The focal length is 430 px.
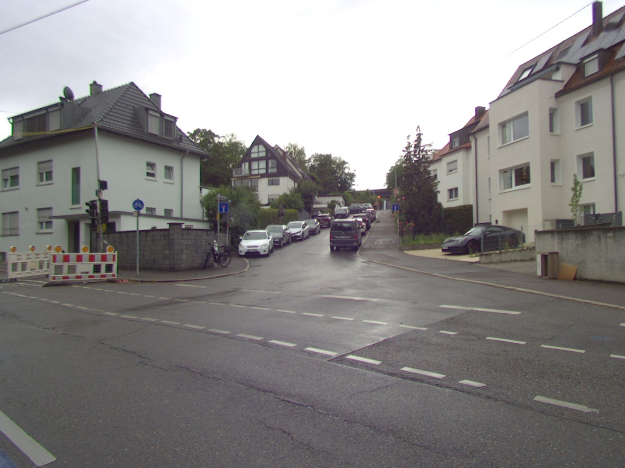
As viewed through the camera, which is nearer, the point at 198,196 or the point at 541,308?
the point at 541,308

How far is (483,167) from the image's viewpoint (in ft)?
105

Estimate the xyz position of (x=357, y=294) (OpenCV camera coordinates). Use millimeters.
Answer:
(1128, 1490, 10786)

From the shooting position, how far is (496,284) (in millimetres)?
11417

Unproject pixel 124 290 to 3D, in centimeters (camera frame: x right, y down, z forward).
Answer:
(-576, 167, 1321)

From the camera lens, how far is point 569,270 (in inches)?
499

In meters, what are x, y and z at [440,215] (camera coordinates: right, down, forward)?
(9.38, -1.28, 31.08)

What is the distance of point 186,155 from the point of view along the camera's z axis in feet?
97.6

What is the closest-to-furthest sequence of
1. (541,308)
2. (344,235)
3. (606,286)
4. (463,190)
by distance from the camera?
(541,308)
(606,286)
(344,235)
(463,190)

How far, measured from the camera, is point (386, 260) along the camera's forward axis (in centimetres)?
2157

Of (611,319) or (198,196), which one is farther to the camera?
(198,196)

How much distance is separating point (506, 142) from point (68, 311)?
27630mm

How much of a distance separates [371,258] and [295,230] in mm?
13575

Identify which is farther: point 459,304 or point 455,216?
point 455,216

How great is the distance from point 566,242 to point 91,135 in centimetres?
2447

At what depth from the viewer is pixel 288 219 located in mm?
42556

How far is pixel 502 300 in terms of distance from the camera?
8.90m

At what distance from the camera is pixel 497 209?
2813cm

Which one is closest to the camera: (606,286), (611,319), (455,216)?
(611,319)

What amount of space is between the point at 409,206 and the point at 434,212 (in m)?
1.82

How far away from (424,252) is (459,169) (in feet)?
70.4

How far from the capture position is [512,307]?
8.11 metres

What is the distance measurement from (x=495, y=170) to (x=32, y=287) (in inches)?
1041
